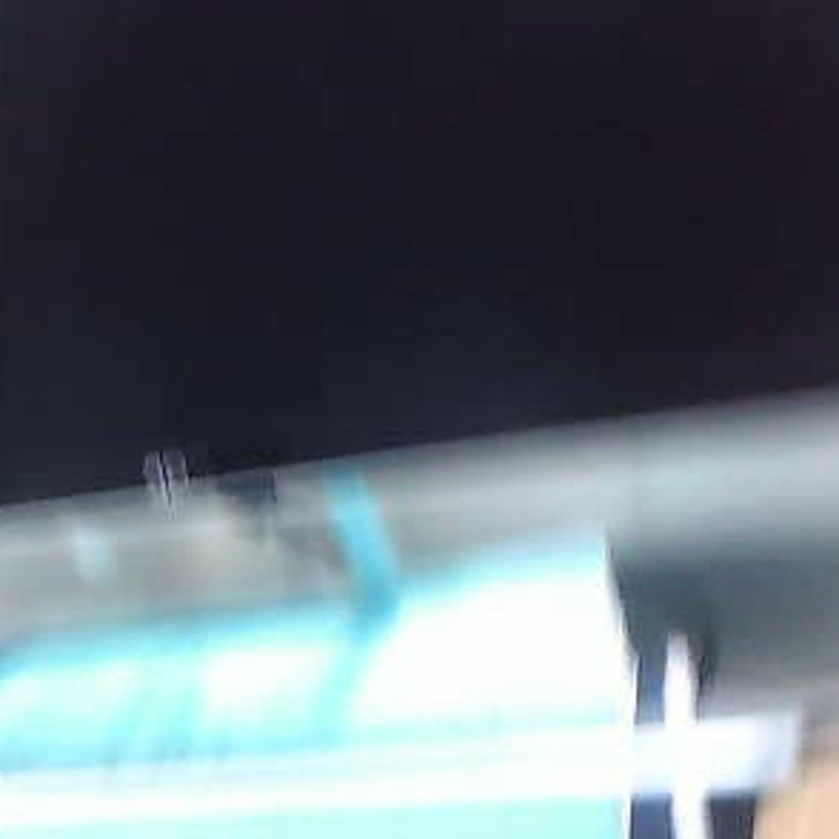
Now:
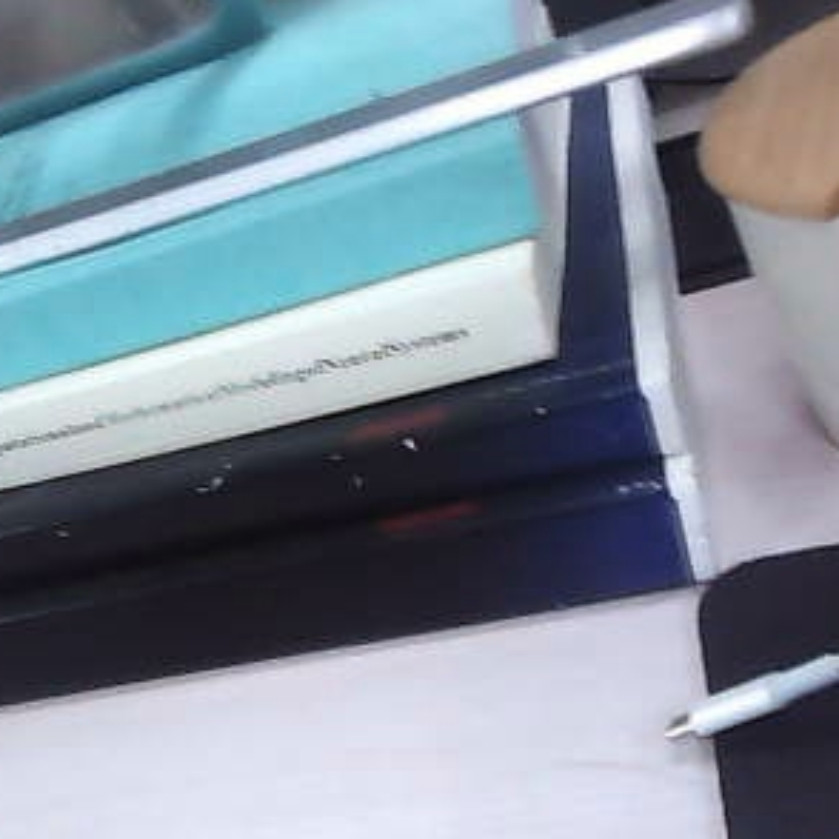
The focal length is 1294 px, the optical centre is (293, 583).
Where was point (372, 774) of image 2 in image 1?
out of view
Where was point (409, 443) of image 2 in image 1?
out of view
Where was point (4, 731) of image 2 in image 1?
out of view
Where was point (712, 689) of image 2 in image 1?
out of view
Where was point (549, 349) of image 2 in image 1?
out of view
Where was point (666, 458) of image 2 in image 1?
out of view
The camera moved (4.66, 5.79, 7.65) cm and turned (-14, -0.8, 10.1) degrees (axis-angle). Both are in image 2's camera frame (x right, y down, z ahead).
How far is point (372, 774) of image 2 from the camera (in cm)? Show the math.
Match in image 1: out of view, so can't triangulate
Estimated depth: about 28.9 cm
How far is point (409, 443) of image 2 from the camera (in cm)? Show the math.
Match in image 1: out of view, so can't triangulate
Estimated depth: about 30.3 cm
